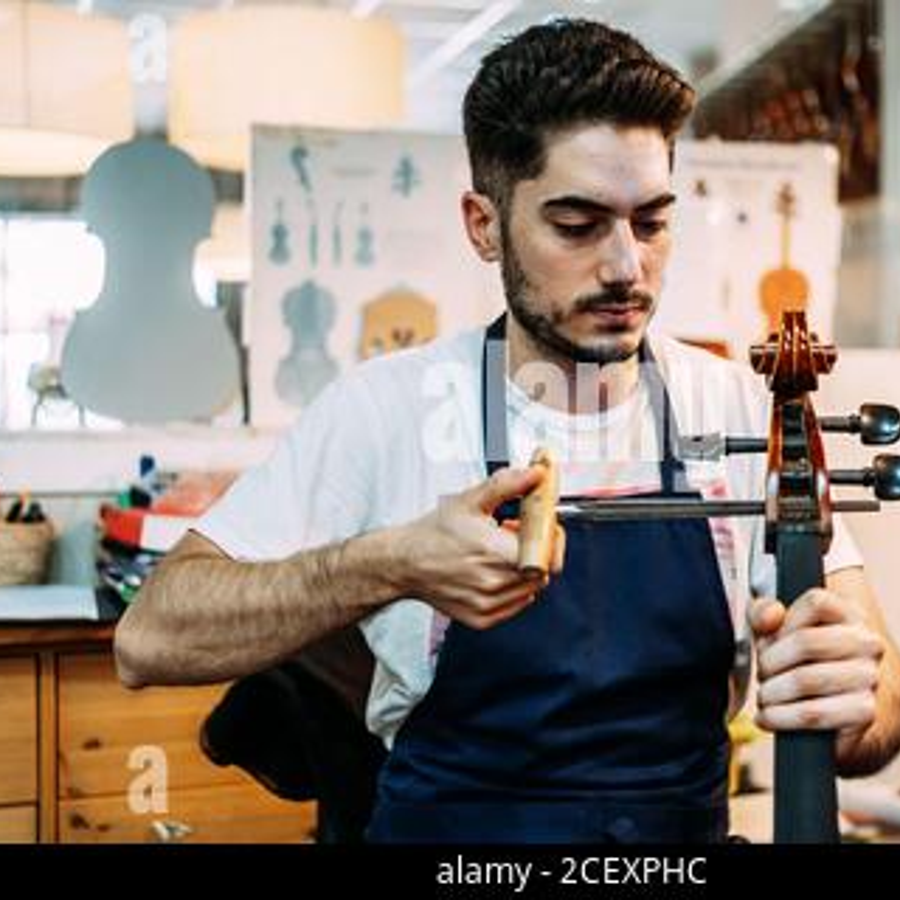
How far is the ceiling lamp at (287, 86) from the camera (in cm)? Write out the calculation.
Edge pixels: (168, 92), (406, 92)
Real size ≈ 29.6 cm
Apparent size = 406 − 168 = 238 px
Focal length ≈ 1550 px
Distance = focal length × real size / apparent size = 1550 × 29.6 / 238 = 192.8 cm
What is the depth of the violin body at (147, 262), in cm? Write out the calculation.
Edge pixels: (151, 137), (149, 423)
Real size ≈ 33.5 cm
Apparent size = √((151 − 149)² + (423 − 137)²) = 286 px
Distance = focal length × real size / apparent size = 1550 × 33.5 / 286 = 181.6 cm
